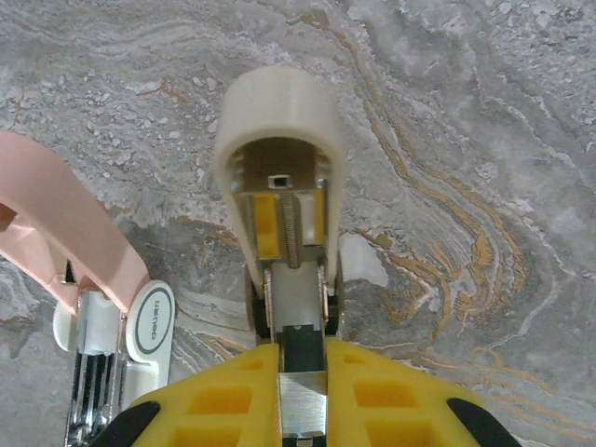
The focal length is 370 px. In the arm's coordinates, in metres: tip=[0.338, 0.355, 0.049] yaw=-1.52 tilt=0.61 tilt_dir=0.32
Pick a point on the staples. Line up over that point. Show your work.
Staples: pixel (303, 405)
Spot straight below the gripper: (303, 361)
Gap right in the picture ≈ 0.000 m
Gap up in the picture ≈ -0.010 m
Picture right, in the arm's axes = (cos(yaw), sin(yaw)) = (cos(-1.52), sin(-1.52)) = (0.051, -0.999)
Picture up, in the arm's axes = (-sin(yaw), cos(yaw)) = (0.999, 0.051)
Move = gap right × picture right + gap up × picture up = 0.000 × (0.051, -0.999) + (-0.010) × (0.999, 0.051) = (-0.010, -0.001) m
Goal = tip + move = (0.338, 0.355) + (-0.010, -0.001) = (0.328, 0.354) m
Length of the move = √((-0.010)² + (-0.001)²) = 0.010 m
Lined up to begin with (within 0.02 m)? 0.010 < 0.02, so yes
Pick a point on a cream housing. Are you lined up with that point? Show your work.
Cream housing: pixel (277, 121)
Spot straight below the gripper: (303, 361)
Gap right in the picture ≈ 0.005 m (measured in the arm's xy plane; from this camera angle, the point appears left of the landing spot)
Gap up in the picture ≈ 0.045 m
Picture right, in the arm's axes = (cos(yaw), sin(yaw)) = (cos(-1.52), sin(-1.52)) = (0.051, -0.999)
Picture up, in the arm's axes = (-sin(yaw), cos(yaw)) = (0.999, 0.051)
Move = gap right × picture right + gap up × picture up = 0.005 × (0.051, -0.999) + 0.045 × (0.999, 0.051) = (0.045, -0.003) m
Goal = tip + move = (0.338, 0.355) + (0.045, -0.003) = (0.383, 0.352) m
Length of the move = √(0.045² + (-0.003)²) = 0.045 m
Lined up (within 0.02 m)? 0.045 ≥ 0.02, so no
